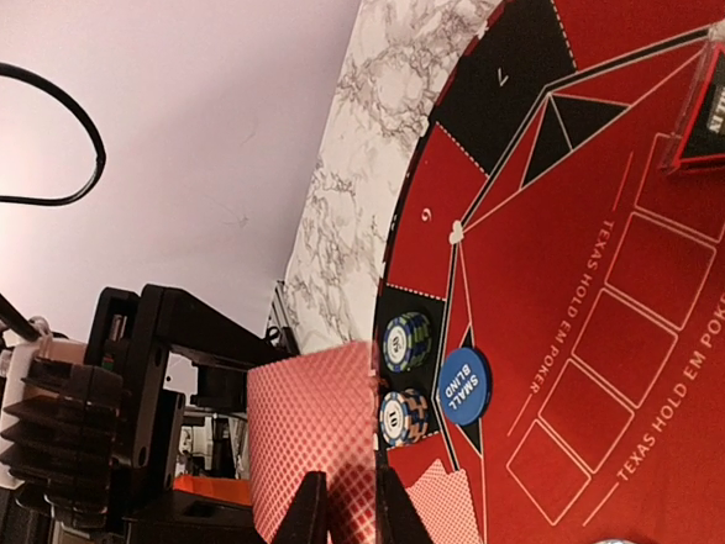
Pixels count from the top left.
Input: Distance between the spot at pixel (182, 231) and the spot at pixel (623, 325) please
A. 30.9cm B. 136.0cm C. 64.8cm D. 285.5cm
Output: C.
Input: Tell me how far into the scene the spot at pixel (623, 325) sits, measured from the camera.
A. 28.4cm B. 9.2cm C. 5.3cm D. 16.2cm
Output: D.
Input: Give an estimate of the distance between the spot at pixel (64, 405) and the spot at pixel (408, 447).
A. 10.9cm B. 27.4cm C. 17.3cm
Output: B.
Input: Camera-to-spot at pixel (414, 49) range?
A. 37.4cm B. 55.8cm
Output: A.
Input: Could you figure out which of the spot at pixel (151, 231) and the spot at pixel (528, 106) is farther away?
A. the spot at pixel (151, 231) B. the spot at pixel (528, 106)
Output: A.
Input: Judge whether the spot at pixel (182, 231) lies more than 90cm away from the camera.
A. Yes B. No
Output: B.
